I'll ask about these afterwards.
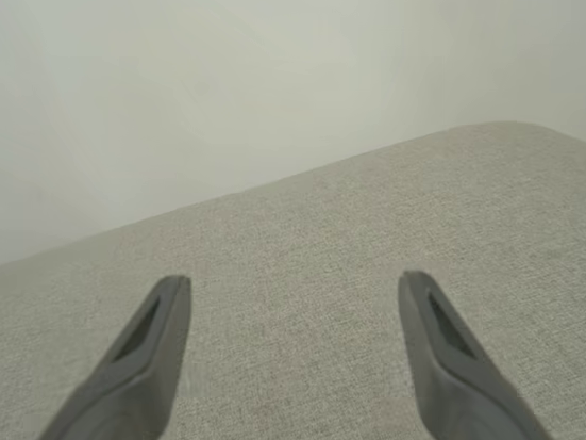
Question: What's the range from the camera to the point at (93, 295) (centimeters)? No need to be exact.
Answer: The camera is separated from the point at (93, 295) by 34 cm.

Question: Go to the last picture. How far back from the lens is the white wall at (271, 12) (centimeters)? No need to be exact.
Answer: The depth at the white wall at (271, 12) is 57 cm.

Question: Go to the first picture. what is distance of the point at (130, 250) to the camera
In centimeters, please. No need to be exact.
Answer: Along the camera's viewing axis, the point at (130, 250) is 40 cm out.

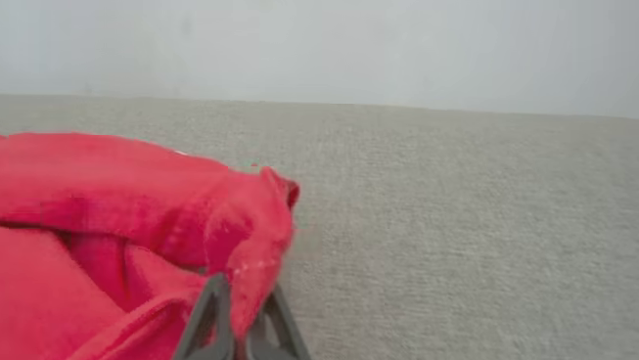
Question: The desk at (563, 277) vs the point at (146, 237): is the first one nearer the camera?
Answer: No

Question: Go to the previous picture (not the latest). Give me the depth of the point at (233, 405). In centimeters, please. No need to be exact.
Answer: From where the picture was taken, the point at (233, 405) is about 23 cm away.

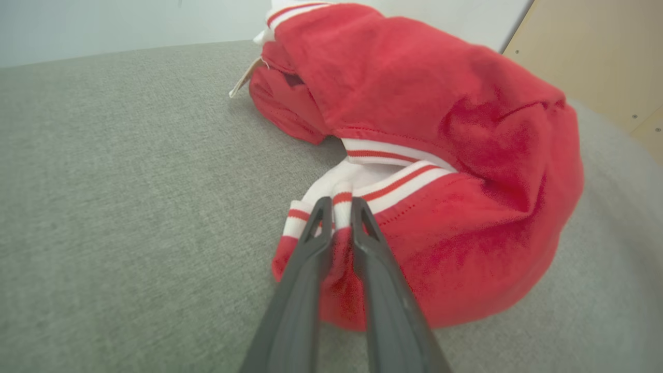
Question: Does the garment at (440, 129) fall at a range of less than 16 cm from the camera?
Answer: Yes

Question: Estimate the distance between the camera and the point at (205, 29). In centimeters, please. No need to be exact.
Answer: In this image, the depth of the point at (205, 29) is roughly 41 cm.

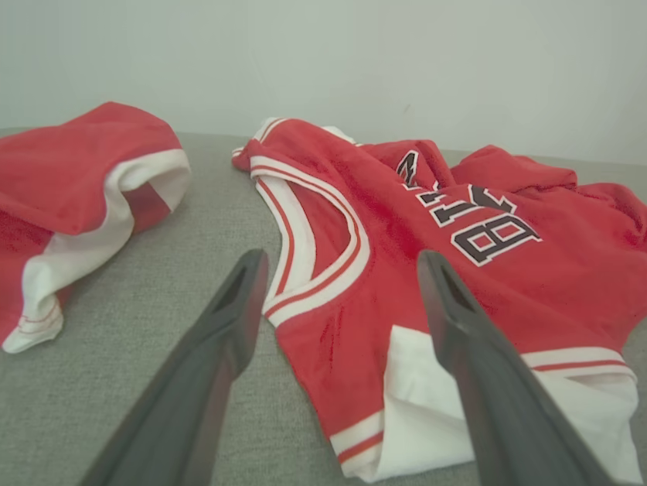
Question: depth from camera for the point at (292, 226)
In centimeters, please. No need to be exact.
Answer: In this image, the depth of the point at (292, 226) is roughly 26 cm.

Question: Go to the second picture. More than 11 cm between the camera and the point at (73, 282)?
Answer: Yes

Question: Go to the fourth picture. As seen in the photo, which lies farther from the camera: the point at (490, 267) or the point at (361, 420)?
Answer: Of the point at (490, 267) and the point at (361, 420), the one farther from the camera is the point at (490, 267).

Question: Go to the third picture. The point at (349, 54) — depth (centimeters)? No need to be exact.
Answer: The range from the camera to the point at (349, 54) is 13 cm.

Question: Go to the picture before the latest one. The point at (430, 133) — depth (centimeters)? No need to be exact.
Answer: The range from the camera to the point at (430, 133) is 12 cm.

